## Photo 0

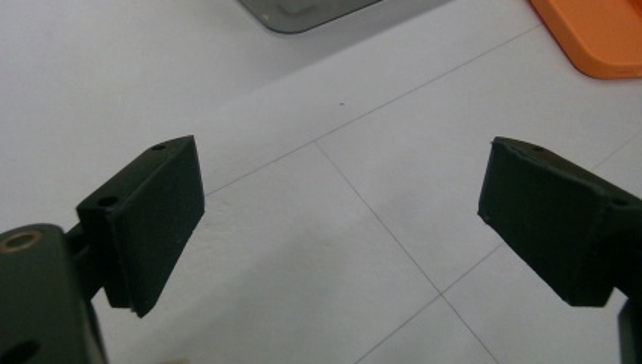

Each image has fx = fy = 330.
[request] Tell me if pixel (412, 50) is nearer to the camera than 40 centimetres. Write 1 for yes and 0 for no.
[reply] 1
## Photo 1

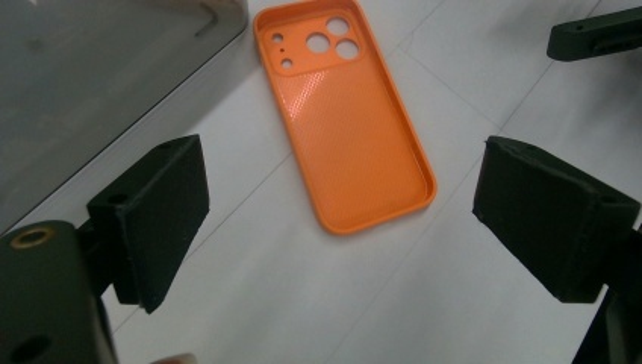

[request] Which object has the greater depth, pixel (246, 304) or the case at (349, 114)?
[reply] The case at (349, 114).
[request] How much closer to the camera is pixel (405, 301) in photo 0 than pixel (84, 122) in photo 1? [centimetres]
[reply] 6 centimetres.
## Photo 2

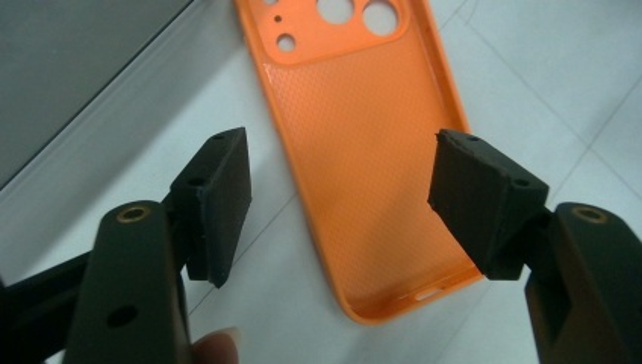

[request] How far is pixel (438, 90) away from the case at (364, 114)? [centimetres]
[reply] 4 centimetres.
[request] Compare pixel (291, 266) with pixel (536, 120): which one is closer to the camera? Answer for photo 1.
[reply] Pixel (291, 266).
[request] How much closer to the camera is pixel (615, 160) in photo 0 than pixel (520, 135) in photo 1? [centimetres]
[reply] 5 centimetres.
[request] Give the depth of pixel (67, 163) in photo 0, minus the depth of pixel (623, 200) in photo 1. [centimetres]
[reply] 9 centimetres.
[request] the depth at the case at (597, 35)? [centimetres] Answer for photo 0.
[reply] 22 centimetres.
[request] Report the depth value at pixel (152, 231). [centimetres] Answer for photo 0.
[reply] 7 centimetres.
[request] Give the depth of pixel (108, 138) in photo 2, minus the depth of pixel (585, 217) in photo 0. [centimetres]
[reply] 6 centimetres.
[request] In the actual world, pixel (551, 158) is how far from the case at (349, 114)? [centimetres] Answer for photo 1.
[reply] 14 centimetres.
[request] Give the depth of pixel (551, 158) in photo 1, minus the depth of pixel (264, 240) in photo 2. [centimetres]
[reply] -5 centimetres.
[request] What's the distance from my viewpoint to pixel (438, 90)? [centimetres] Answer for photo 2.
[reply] 14 centimetres.
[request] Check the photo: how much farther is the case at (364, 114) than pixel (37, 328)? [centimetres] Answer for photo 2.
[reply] 8 centimetres.
